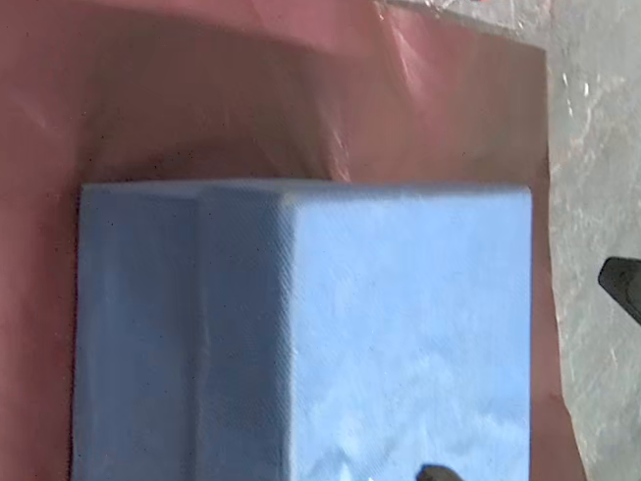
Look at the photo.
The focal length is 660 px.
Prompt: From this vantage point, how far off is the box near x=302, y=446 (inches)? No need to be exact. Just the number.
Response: 6

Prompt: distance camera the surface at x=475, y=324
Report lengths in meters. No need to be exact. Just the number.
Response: 0.21

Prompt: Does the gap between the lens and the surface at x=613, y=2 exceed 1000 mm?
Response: nope

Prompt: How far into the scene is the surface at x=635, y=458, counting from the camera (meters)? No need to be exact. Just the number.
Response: 0.71

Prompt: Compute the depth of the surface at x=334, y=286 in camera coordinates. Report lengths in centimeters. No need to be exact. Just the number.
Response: 15

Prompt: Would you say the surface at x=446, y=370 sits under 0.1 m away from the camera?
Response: nope

